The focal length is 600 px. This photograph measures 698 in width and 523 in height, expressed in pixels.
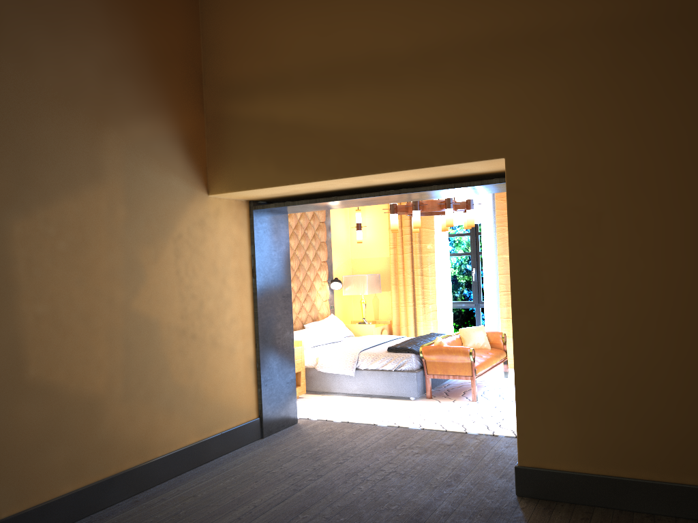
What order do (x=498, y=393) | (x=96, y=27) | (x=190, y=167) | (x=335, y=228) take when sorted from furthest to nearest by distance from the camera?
(x=335, y=228)
(x=498, y=393)
(x=190, y=167)
(x=96, y=27)

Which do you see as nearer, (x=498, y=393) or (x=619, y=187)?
(x=619, y=187)

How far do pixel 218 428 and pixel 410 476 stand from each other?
170 cm

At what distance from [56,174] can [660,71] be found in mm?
3704

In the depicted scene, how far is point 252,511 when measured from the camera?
3.88 m

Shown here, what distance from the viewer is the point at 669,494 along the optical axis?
138 inches

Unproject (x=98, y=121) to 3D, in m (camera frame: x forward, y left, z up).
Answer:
(4.12, 1.71, 1.04)

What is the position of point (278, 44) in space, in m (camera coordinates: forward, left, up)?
(4.71, 0.55, 1.79)

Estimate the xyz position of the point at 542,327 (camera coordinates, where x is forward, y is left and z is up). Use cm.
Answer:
(384, -123, -34)

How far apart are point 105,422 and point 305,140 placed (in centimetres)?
247

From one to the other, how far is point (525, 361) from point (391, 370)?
3141 mm

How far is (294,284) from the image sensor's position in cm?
822

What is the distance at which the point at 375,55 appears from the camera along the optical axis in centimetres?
433

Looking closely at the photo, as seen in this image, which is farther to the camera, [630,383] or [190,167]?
[190,167]

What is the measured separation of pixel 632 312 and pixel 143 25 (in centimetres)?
395

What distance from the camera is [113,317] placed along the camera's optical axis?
417cm

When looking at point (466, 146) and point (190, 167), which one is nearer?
point (466, 146)

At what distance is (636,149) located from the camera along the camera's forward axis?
3.56m

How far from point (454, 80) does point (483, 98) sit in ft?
0.80

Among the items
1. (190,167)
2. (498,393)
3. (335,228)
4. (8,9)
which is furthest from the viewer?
(335,228)

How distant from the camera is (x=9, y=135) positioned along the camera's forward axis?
3.56 metres

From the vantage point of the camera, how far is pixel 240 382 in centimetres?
537

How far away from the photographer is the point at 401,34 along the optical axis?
167 inches
